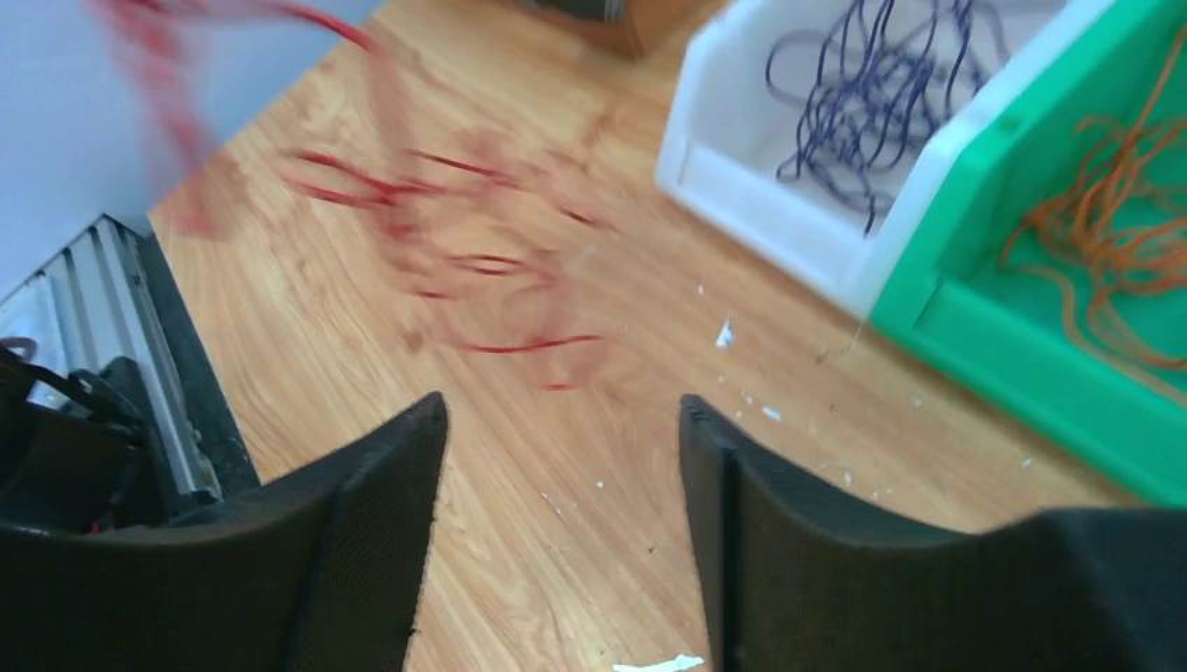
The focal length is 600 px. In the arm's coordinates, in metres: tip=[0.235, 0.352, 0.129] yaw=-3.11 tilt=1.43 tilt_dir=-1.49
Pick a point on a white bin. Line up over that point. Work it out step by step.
White bin: pixel (731, 126)
Spot straight below the gripper: (672, 523)
Gap right in the image ≈ 0.050 m
Gap up in the image ≈ 0.170 m
Image right, in the arm's axes = (cos(yaw), sin(yaw)) = (cos(-3.11), sin(-3.11)) = (-1.000, -0.032)
Image up, in the arm's axes = (-sin(yaw), cos(yaw)) = (0.032, -1.000)
Move = gap right × image right + gap up × image up = 0.050 × (-1.000, -0.032) + 0.170 × (0.032, -1.000) = (-0.045, -0.172) m
Target = tip + move = (0.235, 0.352) + (-0.045, -0.172) = (0.190, 0.180) m
Length of the move = √((-0.045)² + (-0.172)²) = 0.178 m
Lined up to begin with (within 0.02 m)? 0.178 ≥ 0.02, so no
